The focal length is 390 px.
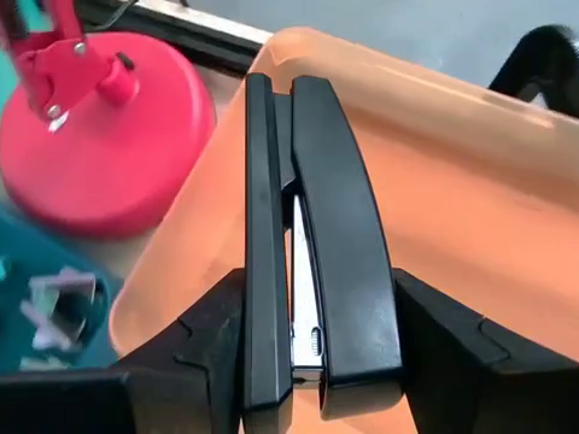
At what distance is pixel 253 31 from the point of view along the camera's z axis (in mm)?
280

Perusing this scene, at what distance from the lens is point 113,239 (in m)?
0.25

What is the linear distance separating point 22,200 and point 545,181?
31.8 cm

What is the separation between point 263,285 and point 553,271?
209 millimetres

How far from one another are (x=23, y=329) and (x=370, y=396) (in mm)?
250

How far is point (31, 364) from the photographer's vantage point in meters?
0.23

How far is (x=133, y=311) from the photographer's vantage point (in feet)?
0.62

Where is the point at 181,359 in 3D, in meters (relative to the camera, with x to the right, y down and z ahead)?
(-0.017, 0.022, 0.061)

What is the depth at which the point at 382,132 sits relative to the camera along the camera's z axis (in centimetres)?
24.8

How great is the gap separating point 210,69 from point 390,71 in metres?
0.13

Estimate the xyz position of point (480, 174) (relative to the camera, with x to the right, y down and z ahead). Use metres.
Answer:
(0.116, -0.026, 0.238)

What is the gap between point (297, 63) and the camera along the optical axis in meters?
0.22

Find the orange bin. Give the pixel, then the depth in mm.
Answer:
(520, 229), 230 mm

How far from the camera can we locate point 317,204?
97mm

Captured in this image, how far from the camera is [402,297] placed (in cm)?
9.1

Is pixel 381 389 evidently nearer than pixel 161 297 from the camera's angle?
Yes

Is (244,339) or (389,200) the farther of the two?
(389,200)
